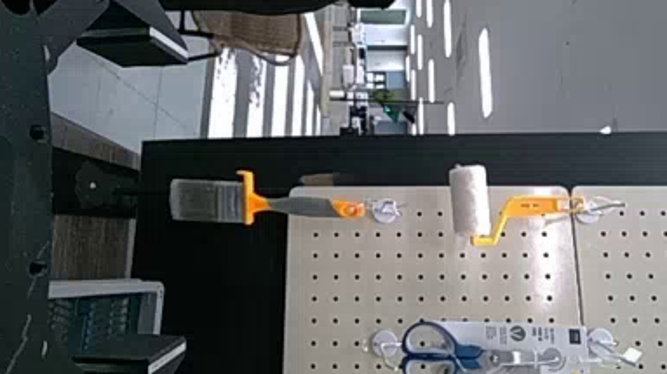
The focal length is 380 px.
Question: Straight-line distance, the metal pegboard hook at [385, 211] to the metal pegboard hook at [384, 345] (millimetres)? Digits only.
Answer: 179

